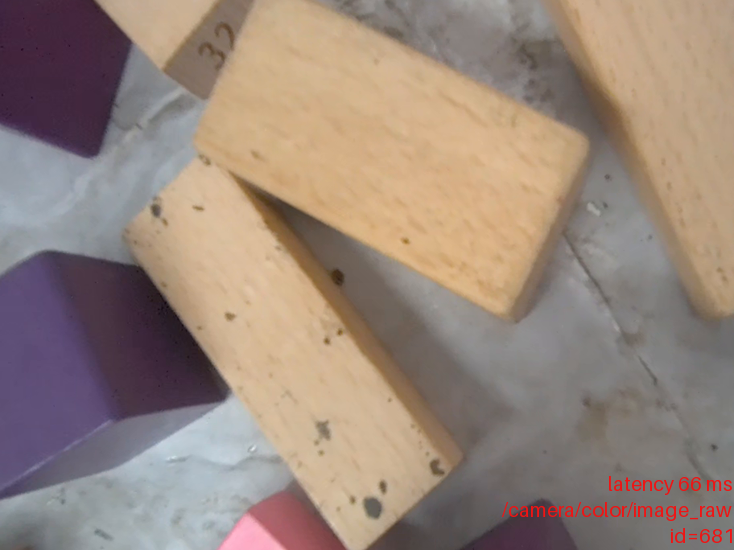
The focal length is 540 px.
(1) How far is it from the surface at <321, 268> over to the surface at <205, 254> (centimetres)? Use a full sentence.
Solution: The surface at <205, 254> lies at a distance from the surface at <321, 268> of about 2.1 cm.
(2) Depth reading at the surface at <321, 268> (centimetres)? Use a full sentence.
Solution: The distance between the lens and the surface at <321, 268> is 12.0 cm.
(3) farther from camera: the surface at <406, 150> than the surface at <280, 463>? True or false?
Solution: False.
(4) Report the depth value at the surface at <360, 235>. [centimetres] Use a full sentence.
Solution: Measured from the camera, the surface at <360, 235> is 9.1 cm away.
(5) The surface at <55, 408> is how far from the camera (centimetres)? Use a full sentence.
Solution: From the lens, the surface at <55, 408> is about 10.4 cm away.
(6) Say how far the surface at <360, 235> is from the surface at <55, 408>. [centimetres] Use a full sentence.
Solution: The distance separating the surface at <360, 235> and the surface at <55, 408> is roughly 5.8 cm.
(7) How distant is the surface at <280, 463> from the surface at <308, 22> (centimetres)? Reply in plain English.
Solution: Straight-line distance, the surface at <308, 22> to the surface at <280, 463>: 8.0 cm.
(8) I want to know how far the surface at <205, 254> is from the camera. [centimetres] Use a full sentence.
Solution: The picture puts the surface at <205, 254> at a depth of 11.6 cm.
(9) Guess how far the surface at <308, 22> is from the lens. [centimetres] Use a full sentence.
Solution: Relative to the camera, the surface at <308, 22> sits at a depth of 9.9 cm.
